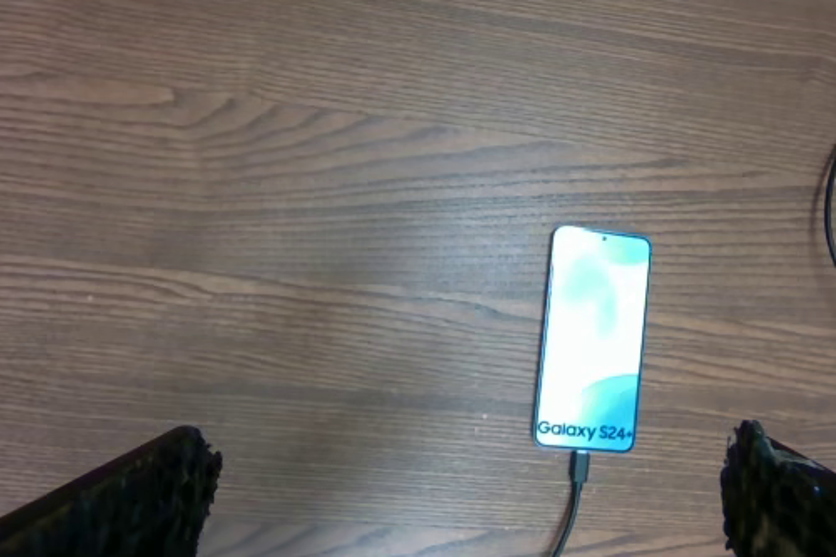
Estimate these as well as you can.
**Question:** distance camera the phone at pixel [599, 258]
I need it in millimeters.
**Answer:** 400 millimeters.

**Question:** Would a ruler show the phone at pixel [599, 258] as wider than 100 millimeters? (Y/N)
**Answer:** N.

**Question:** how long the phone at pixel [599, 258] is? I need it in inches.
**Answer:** 6.2 inches.

